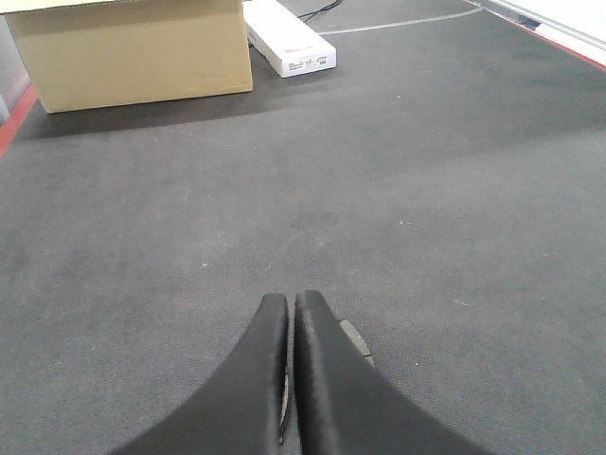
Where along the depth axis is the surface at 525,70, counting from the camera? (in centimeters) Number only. 104.7
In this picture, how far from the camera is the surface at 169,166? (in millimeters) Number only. 814
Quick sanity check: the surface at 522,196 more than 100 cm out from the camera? No
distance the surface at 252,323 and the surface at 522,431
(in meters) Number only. 0.402
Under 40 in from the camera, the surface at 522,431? Yes
